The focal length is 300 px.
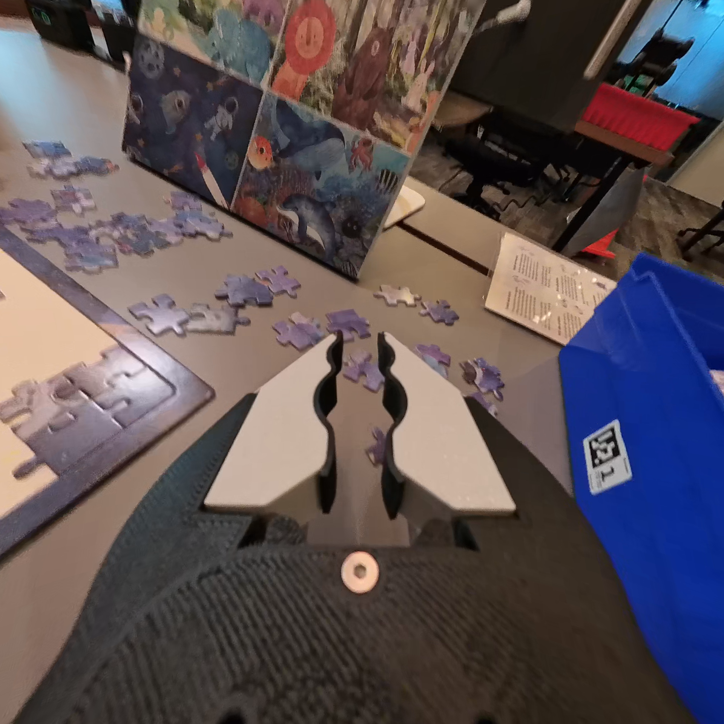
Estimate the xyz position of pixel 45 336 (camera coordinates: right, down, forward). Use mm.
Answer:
(-195, -16, 188)

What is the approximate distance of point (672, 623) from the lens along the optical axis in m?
0.12

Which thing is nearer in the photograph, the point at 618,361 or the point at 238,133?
the point at 618,361

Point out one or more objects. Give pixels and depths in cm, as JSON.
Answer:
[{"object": "dark-bordered puzzle tray", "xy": [129, 391], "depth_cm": 17.9}, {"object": "blue bin", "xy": [646, 391], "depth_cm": 17.7}]

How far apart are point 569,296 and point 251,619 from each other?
462mm

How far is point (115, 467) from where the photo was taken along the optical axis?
15.3 cm

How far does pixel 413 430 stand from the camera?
0.268 feet

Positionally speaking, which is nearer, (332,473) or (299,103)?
(332,473)

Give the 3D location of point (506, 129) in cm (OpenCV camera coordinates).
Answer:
(70.0, -112.5, 146.9)

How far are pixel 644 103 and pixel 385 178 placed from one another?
140.5 cm

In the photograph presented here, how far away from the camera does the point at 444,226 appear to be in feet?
1.44

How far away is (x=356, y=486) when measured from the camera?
17.6 cm

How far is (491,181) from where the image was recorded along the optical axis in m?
1.88

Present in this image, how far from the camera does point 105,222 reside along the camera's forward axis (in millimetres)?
267

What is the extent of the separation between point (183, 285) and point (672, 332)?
331 millimetres

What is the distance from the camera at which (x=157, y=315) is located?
21.8cm

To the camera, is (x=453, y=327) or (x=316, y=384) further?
(x=453, y=327)

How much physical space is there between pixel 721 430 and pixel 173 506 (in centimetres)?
20.4
